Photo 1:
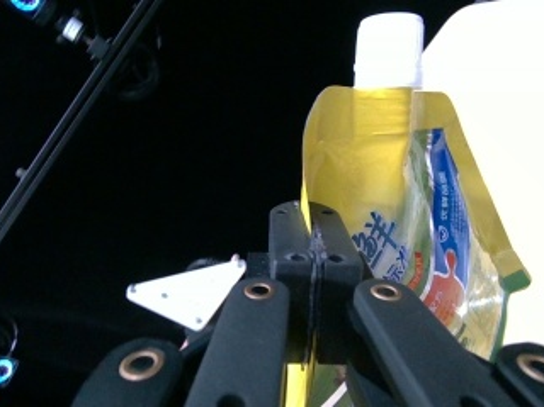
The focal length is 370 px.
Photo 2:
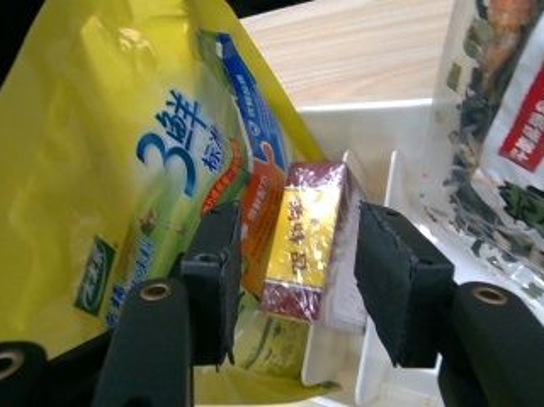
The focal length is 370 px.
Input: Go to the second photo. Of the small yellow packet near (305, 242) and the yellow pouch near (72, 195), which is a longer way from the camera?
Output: the small yellow packet
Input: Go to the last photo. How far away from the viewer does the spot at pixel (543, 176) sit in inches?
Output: 4.9 inches
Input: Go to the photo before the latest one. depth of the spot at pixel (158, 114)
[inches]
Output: 38.3 inches
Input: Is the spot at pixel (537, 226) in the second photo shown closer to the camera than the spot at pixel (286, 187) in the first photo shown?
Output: yes
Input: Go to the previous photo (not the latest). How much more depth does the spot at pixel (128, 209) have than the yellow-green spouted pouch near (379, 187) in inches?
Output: 34.4 inches
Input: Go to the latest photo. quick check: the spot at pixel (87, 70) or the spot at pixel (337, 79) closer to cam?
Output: the spot at pixel (87, 70)
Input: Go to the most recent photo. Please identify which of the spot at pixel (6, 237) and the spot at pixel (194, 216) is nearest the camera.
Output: the spot at pixel (6, 237)
